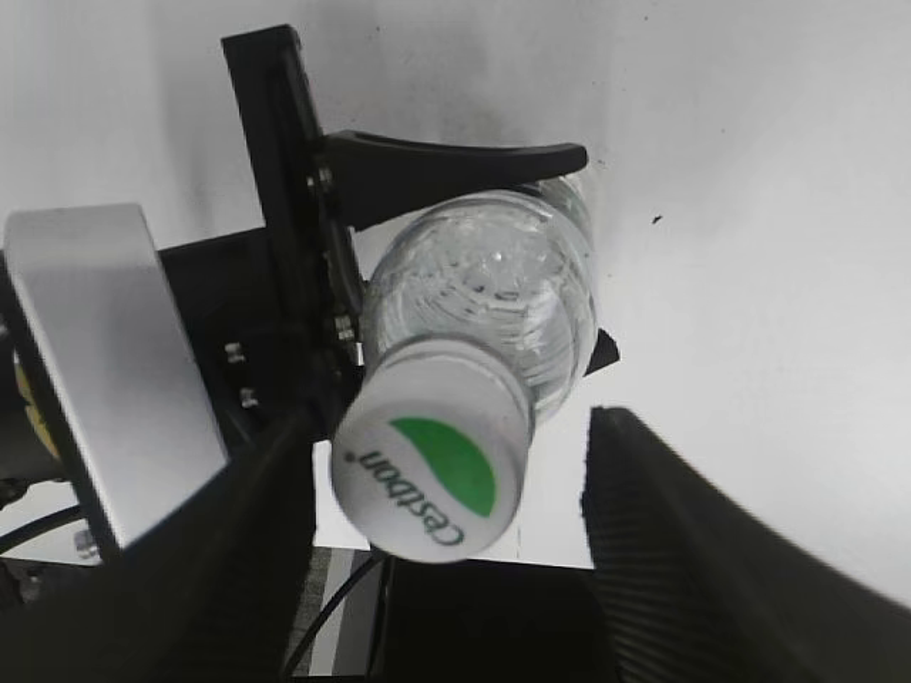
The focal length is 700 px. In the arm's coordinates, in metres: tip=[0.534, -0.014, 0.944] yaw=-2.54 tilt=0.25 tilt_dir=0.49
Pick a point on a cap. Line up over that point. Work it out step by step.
Cap: at (432, 441)
Spot straight below the gripper: (452, 461)
Gap right in the image ≈ -0.002 m
Gap up in the image ≈ 0.010 m
Image right, in the arm's axes = (cos(yaw), sin(yaw)) = (cos(-2.54), sin(-2.54)) = (-0.824, -0.566)
Image up, in the arm's axes = (-sin(yaw), cos(yaw)) = (0.566, -0.824)
Move = gap right * image right + gap up * image up = -0.002 * (-0.824, -0.566) + 0.010 * (0.566, -0.824) = (0.007, -0.007) m
Goal = tip + move = (0.534, -0.014) + (0.007, -0.007) = (0.541, -0.021) m
Length of the move = sqrt(0.007^2 + (-0.007)^2) = 0.010 m
Lined up already (within 0.02 m)? 0.010 < 0.02, so yes
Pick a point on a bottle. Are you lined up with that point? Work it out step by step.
Bottle: at (470, 256)
Spot straight below the gripper: (452, 461)
Gap right in the image ≈ -0.009 m, after correcting for the viewing angle (in raw pixels, the point is right of the landing spot)
Gap up in the image ≈ 0.018 m
Image right, in the arm's axes = (cos(yaw), sin(yaw)) = (cos(-2.54), sin(-2.54)) = (-0.824, -0.566)
Image up, in the arm's axes = (-sin(yaw), cos(yaw)) = (0.566, -0.824)
Move = gap right * image right + gap up * image up = -0.009 * (-0.824, -0.566) + 0.018 * (0.566, -0.824) = (0.018, -0.010) m
Goal = tip + move = (0.534, -0.014) + (0.018, -0.010) = (0.552, -0.024) m
Length of the move = sqrt(0.018^2 + (-0.010)^2) = 0.021 m
Lined up (within 0.02 m)? 0.021 >= 0.02, so no
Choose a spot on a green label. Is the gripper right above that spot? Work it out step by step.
Green label: at (457, 461)
Spot straight below the gripper: (452, 461)
Gap right in the image ≈ 0.002 m
Gap up in the image ≈ 0.007 m
Image right, in the arm's axes = (cos(yaw), sin(yaw)) = (cos(-2.54), sin(-2.54)) = (-0.824, -0.566)
Image up, in the arm's axes = (-sin(yaw), cos(yaw)) = (0.566, -0.824)
Move = gap right * image right + gap up * image up = 0.002 * (-0.824, -0.566) + 0.007 * (0.566, -0.824) = (0.002, -0.007) m
Goal = tip + move = (0.534, -0.014) + (0.002, -0.007) = (0.536, -0.021) m
Length of the move = sqrt(0.002^2 + (-0.007)^2) = 0.007 m
Lined up (within 0.02 m)? 0.007 < 0.02, so yes
